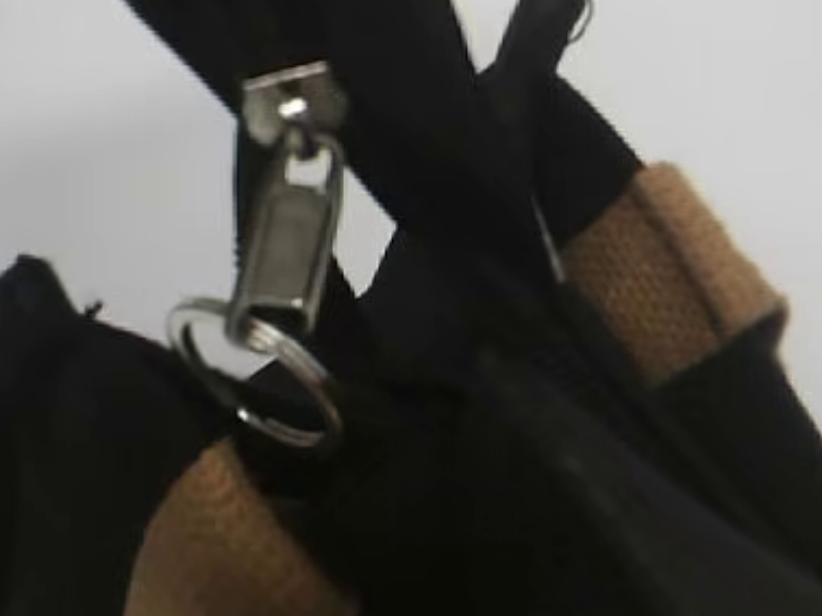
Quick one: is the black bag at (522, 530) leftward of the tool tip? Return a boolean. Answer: false
